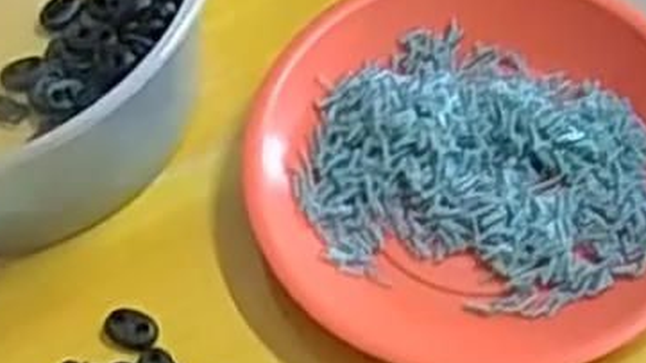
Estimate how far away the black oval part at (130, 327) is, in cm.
47.3
